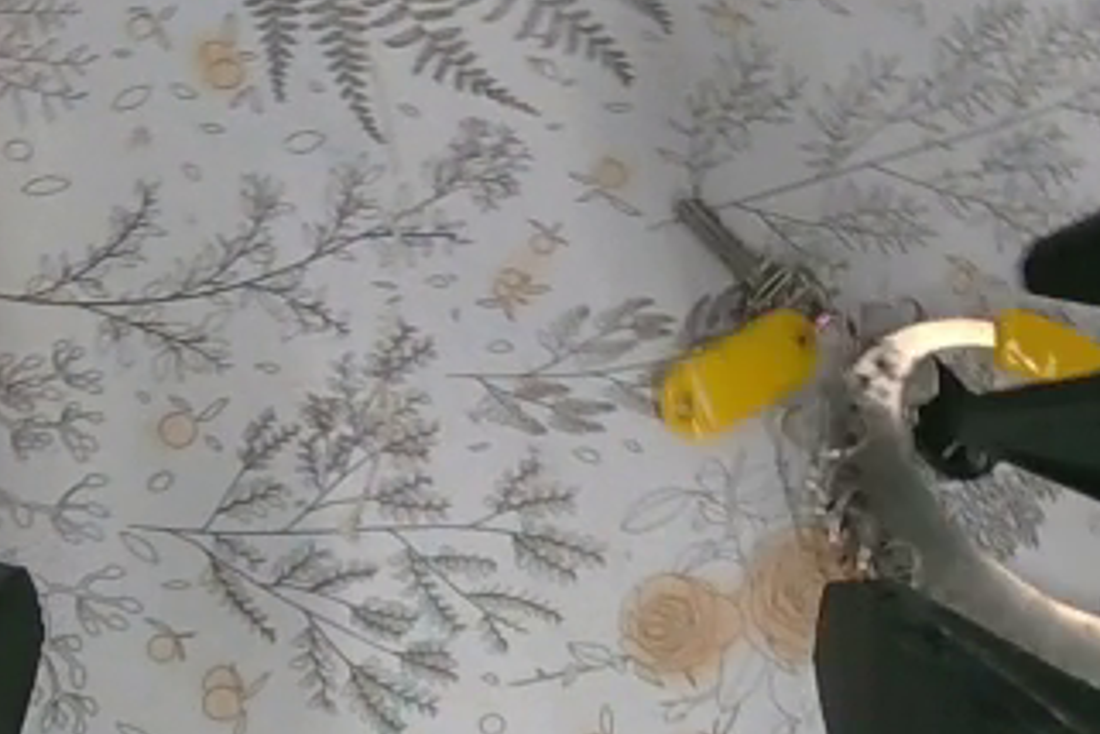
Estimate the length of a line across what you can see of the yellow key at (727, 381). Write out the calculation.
Physical span ≈ 4.7 cm
Edges: (664, 415), (812, 336)
Span in the image = √((812 − 664)² + (415 − 336)²) = 168 px
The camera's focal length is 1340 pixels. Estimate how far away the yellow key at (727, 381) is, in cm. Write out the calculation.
Distance = focal length × physical span / span in the image = 1340 × 4.7 / 168 = 37.5 cm
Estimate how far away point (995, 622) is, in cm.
37.2
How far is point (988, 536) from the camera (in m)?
0.375
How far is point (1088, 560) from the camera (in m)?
0.380
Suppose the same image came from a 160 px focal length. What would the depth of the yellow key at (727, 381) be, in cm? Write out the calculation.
Distance = focal length × physical span / span in the image = 160 × 4.7 / 168 = 4.5 cm
